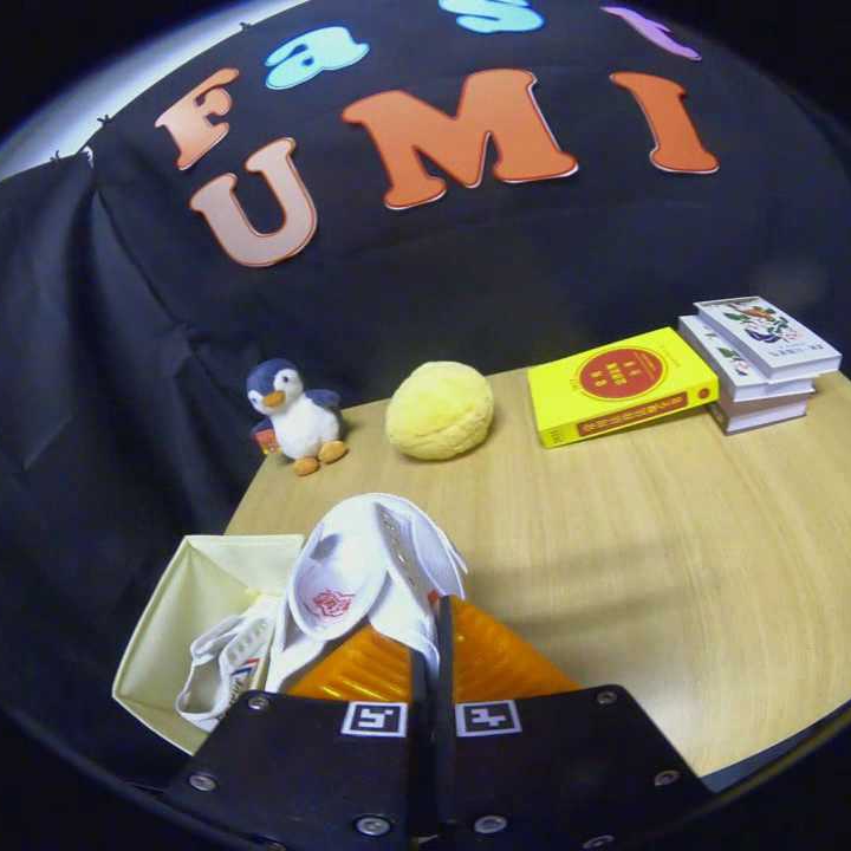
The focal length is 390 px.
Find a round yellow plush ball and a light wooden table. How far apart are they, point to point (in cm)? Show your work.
Round yellow plush ball: pixel (439, 409), depth ≈ 52.4 cm
Light wooden table: pixel (667, 557), depth ≈ 33.2 cm
Gap in the image plane ≈ 29.9 cm
Depth gap = 52.4 - 33.2 = 19.2 cm
Distance = √(gap in the image plane² + depth gap²) = √(29.9² + 19.2²) = 35.5 cm
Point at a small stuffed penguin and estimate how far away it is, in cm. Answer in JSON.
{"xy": [297, 414], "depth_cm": 64.6}
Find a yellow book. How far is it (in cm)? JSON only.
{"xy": [619, 383], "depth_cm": 49.8}
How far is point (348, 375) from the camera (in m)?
0.885
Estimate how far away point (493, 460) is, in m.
0.546
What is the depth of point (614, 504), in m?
0.411
